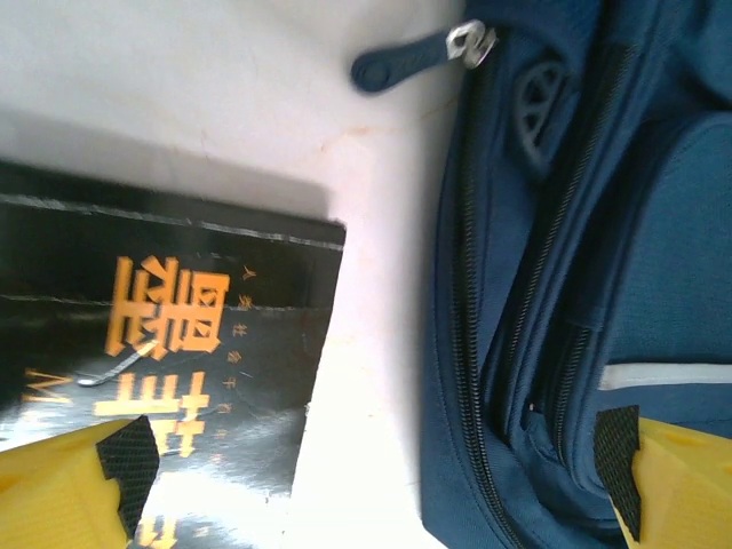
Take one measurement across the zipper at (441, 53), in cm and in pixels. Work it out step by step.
True span ≈ 4.4 cm
Edge pixels: (353, 81), (496, 36)
Apparent span = sqrt((496 - 353)^2 + (81 - 36)^2) = 150 px
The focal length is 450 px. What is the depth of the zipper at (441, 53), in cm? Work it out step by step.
Depth = focal length * true span / apparent span = 450 * 4.4 / 150 = 13.2 cm
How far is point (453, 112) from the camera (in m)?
0.158
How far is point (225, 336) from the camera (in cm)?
12.5
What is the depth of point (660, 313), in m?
0.172
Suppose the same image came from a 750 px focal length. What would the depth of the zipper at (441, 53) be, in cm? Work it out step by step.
Depth = focal length * true span / apparent span = 750 * 4.4 / 150 = 22.0 cm
